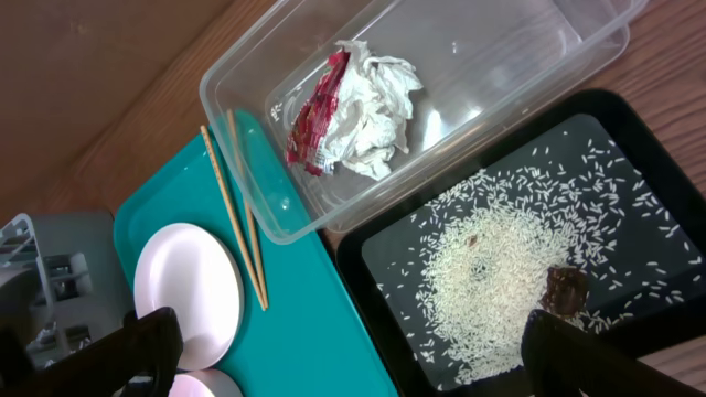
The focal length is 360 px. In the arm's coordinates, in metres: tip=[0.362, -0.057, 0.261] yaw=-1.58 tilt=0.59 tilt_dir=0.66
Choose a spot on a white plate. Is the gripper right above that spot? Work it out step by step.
White plate: at (188, 275)
Spot straight below the gripper: (458, 239)
Offset right in the image ≈ -0.346 m
Offset up in the image ≈ -0.063 m
Image right, in the arm's axes = (cos(yaw), sin(yaw)) = (cos(-1.58), sin(-1.58)) = (-0.009, -1.000)
Image up, in the arm's axes = (-sin(yaw), cos(yaw)) = (1.000, -0.009)
Move = offset right × image right + offset up × image up = -0.346 × (-0.009, -1.000) + (-0.063) × (1.000, -0.009) = (-0.060, 0.347) m
Goal = tip + move = (0.362, -0.057) + (-0.060, 0.347) = (0.302, 0.290) m
Length of the move = √((-0.060)² + 0.347²) = 0.352 m
Lined up (within 0.02 m)? 0.352 ≥ 0.02, so no
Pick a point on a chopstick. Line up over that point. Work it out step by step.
Chopstick: at (218, 174)
Spot straight below the gripper: (458, 239)
Offset right in the image ≈ -0.283 m
Offset up in the image ≈ 0.068 m
Image right, in the arm's axes = (cos(yaw), sin(yaw)) = (cos(-1.58), sin(-1.58)) = (-0.009, -1.000)
Image up, in the arm's axes = (-sin(yaw), cos(yaw)) = (1.000, -0.009)
Move = offset right × image right + offset up × image up = -0.283 × (-0.009, -1.000) + 0.068 × (1.000, -0.009) = (0.071, 0.282) m
Goal = tip + move = (0.362, -0.057) + (0.071, 0.282) = (0.433, 0.225) m
Length of the move = √(0.071² + 0.282²) = 0.291 m
Lined up already (within 0.02 m)? 0.291 ≥ 0.02, so no
